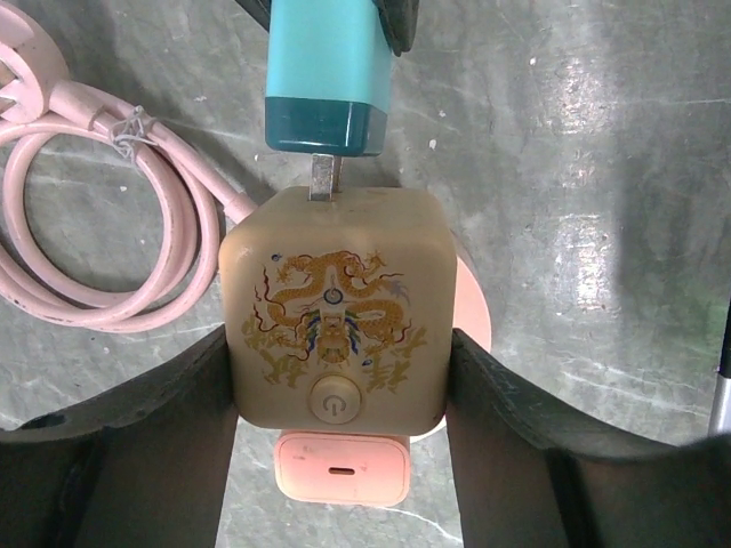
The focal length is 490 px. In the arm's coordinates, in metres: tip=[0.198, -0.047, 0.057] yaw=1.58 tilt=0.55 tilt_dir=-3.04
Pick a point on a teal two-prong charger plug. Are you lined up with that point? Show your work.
Teal two-prong charger plug: pixel (329, 56)
Where the gripper would land: (346, 334)
Offset right in the image ~ -0.003 m
Offset up in the image ~ 0.076 m
Image right, in the arm's axes = (cos(yaw), sin(yaw)) = (cos(1.58), sin(1.58)) = (-0.009, 1.000)
Image up, in the arm's axes = (-sin(yaw), cos(yaw)) = (-1.000, -0.009)
Move = offset right * image right + offset up * image up = -0.003 * (-0.009, 1.000) + 0.076 * (-1.000, -0.009) = (-0.076, -0.004) m
New position = tip + move = (0.198, -0.047) + (-0.076, -0.004) = (0.122, -0.051) m
Distance to move = sqrt((-0.076)**2 + (-0.004)**2) = 0.076 m
Lined up (within 0.02 m)? 0.076 >= 0.02, so no
